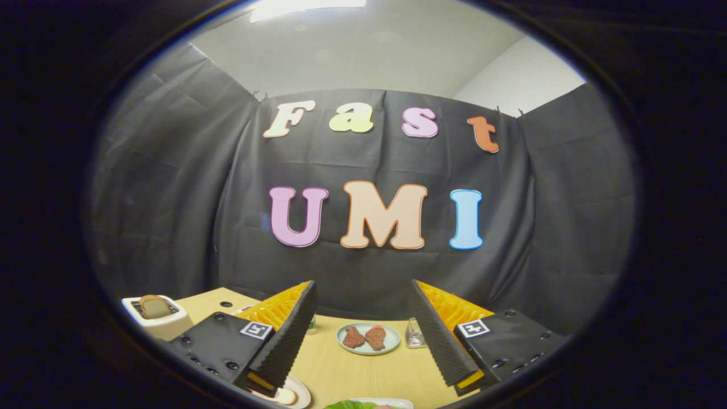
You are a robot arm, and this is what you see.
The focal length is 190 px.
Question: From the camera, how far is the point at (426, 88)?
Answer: around 86.4 inches

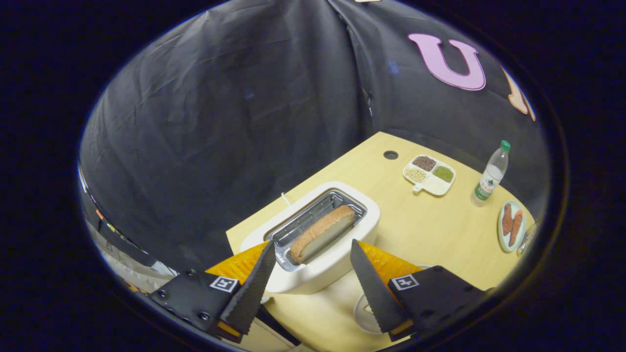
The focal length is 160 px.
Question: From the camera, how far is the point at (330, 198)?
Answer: around 10.1 inches

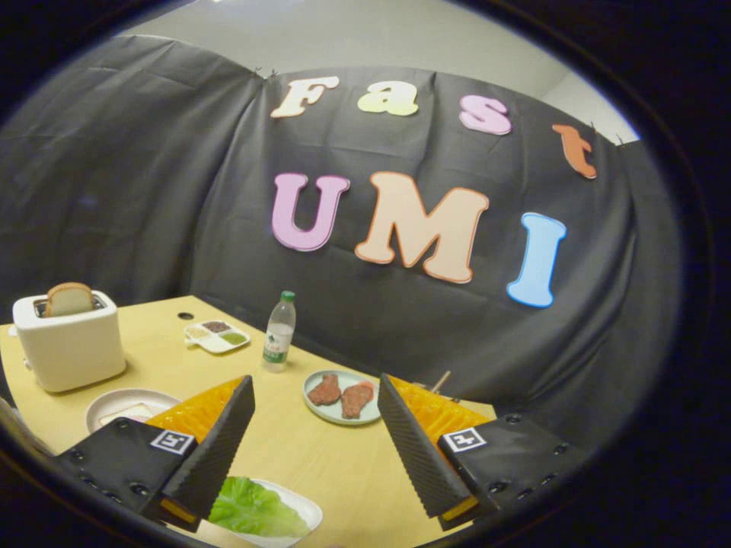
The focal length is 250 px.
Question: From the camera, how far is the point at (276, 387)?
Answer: around 19.3 inches

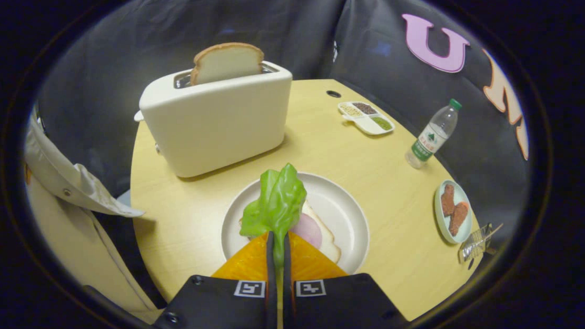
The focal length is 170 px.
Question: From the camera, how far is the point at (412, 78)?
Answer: around 18.7 inches

